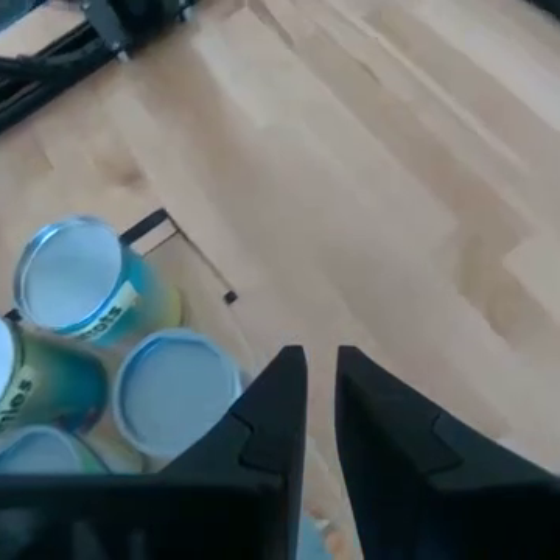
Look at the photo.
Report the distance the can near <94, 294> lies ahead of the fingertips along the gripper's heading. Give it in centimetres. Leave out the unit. 15.8
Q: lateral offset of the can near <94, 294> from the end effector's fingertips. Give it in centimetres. left 11.2
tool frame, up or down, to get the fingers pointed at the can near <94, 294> down
